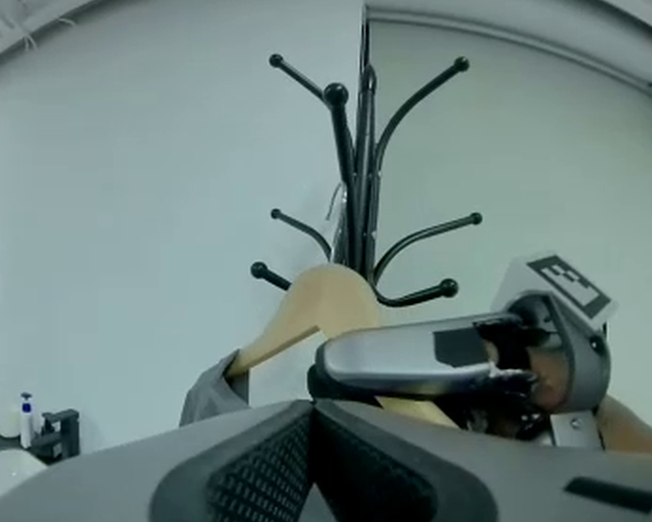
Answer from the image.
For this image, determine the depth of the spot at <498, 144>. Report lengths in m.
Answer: 0.889 m
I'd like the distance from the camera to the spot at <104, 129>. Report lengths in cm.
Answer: 83.0 cm
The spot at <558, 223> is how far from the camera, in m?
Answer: 0.829 m
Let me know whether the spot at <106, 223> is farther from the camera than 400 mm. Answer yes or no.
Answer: yes
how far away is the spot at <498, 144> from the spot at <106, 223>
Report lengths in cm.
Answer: 133.6 cm
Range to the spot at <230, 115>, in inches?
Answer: 30.6 in
